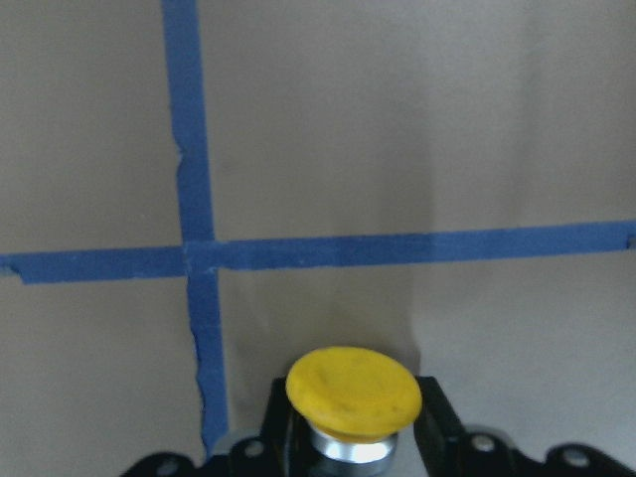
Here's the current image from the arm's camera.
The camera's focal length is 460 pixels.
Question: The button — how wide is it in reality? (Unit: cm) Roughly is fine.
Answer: 4 centimetres

